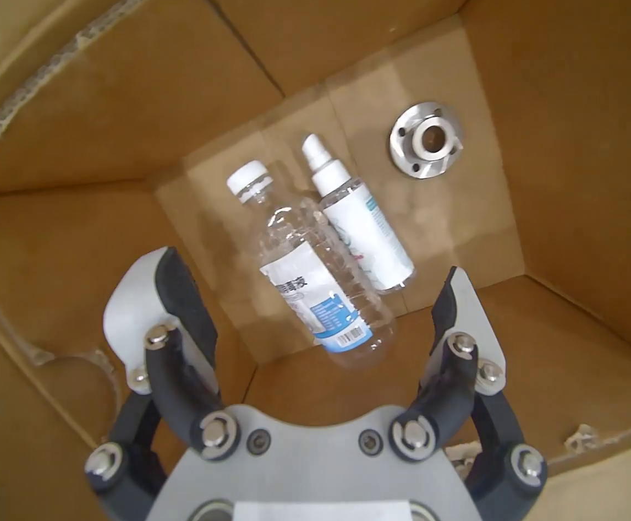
The blue-and-white label at (x=312, y=289) sits 19 centimetres from the camera.
How much farther point (x=373, y=215) is than point (x=592, y=98) from the camera: 9 centimetres.
Looking through the camera, point (x=70, y=114) is about 10 centimetres away.
The central bore at (x=426, y=140) sits 19 centimetres from the camera.
The range from the camera to the narrow nozzle cap at (x=330, y=174) is 20 centimetres.
From where the picture was taken, point (x=116, y=10) is about 7 centimetres away.
